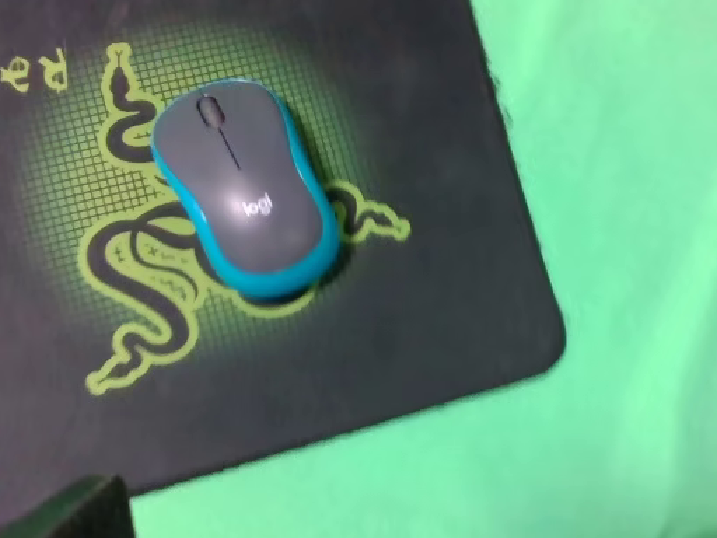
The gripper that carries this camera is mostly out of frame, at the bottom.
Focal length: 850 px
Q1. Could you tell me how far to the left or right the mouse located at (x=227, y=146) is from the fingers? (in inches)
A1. Left: 3.5 inches

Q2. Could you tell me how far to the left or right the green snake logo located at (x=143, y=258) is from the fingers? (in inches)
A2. Left: 5.1 inches

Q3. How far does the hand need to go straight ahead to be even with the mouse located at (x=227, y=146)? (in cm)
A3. Roughly 22.8 centimetres

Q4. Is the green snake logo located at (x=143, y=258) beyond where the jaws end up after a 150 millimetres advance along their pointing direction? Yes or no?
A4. Yes

